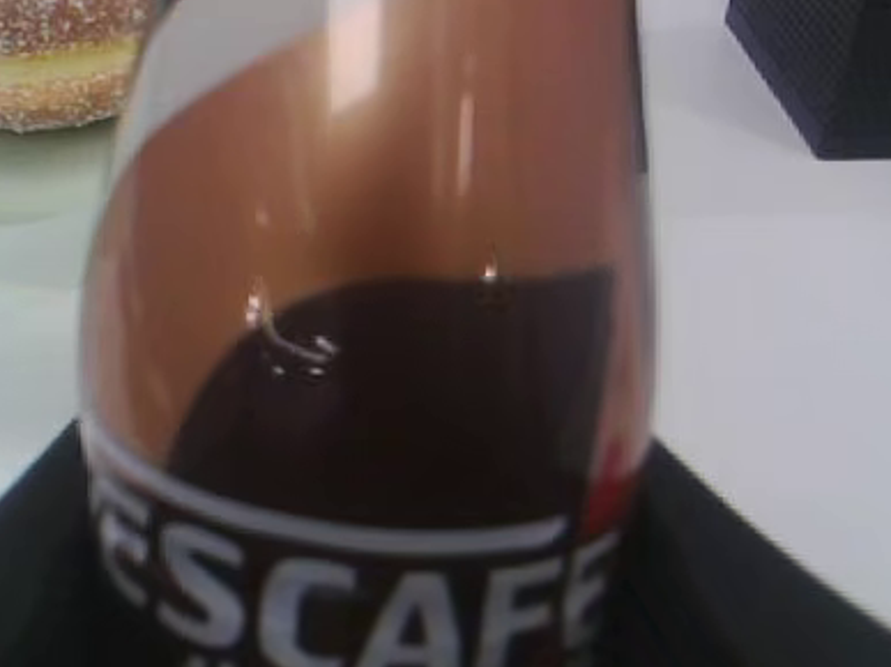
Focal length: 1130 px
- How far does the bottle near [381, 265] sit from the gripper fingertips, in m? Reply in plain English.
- Roughly 0.051m.
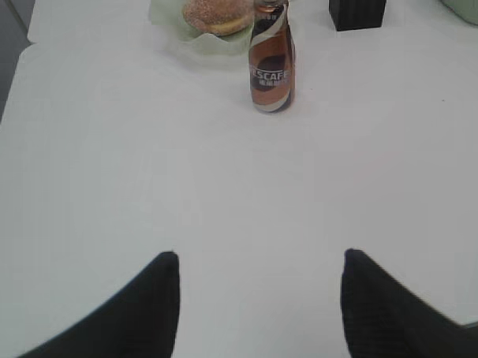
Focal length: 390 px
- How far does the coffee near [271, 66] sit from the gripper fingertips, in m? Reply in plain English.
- Roughly 0.368m.
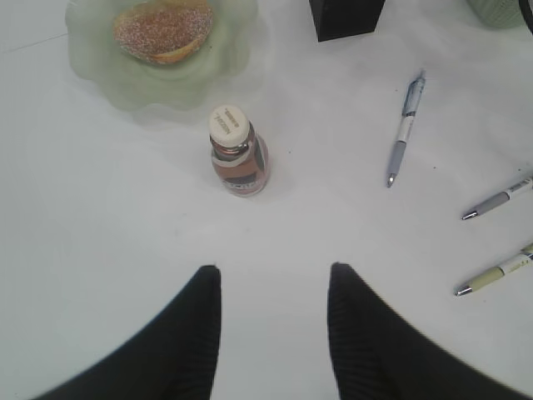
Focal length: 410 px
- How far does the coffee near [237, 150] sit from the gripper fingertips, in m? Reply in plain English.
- Roughly 0.230m.
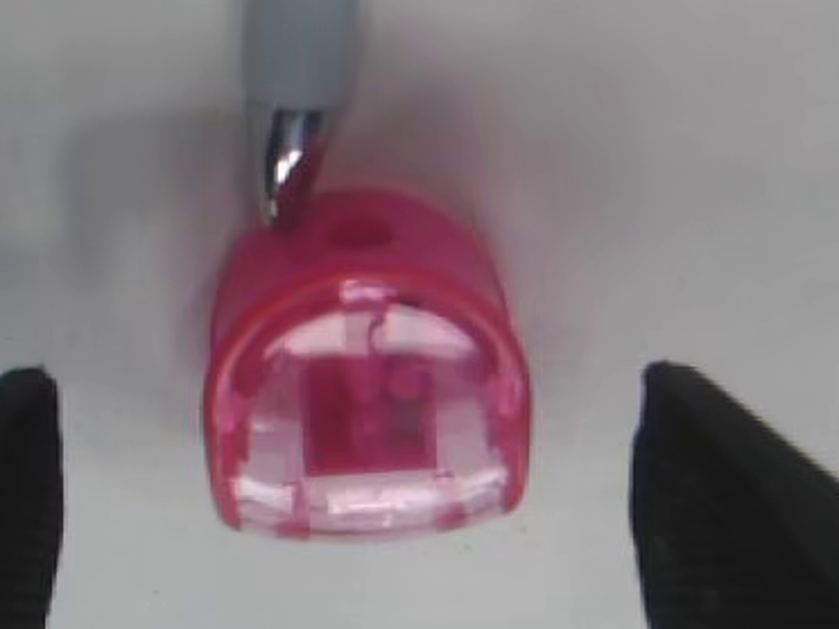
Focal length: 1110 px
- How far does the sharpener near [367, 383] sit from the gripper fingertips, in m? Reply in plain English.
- Roughly 0.009m.
